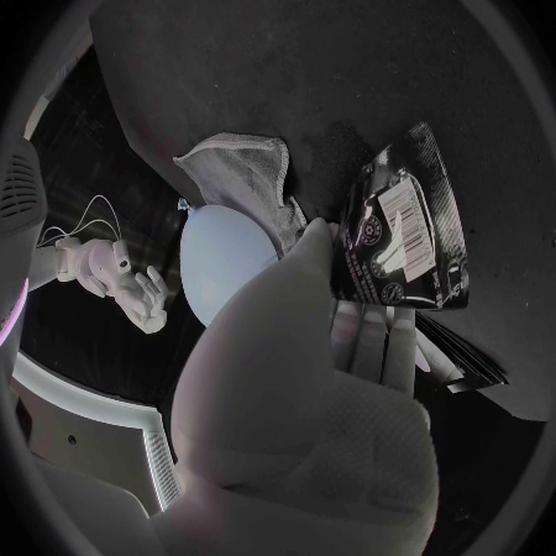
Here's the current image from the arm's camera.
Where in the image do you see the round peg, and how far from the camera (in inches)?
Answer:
not in the image
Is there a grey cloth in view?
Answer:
yes
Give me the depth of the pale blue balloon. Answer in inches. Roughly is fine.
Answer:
9
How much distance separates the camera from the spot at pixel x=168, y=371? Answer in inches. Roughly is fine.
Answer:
51
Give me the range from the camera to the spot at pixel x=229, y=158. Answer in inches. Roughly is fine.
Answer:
6
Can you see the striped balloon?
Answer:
no
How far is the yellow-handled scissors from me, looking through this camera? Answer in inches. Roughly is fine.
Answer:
yellow-handled scissors not visible
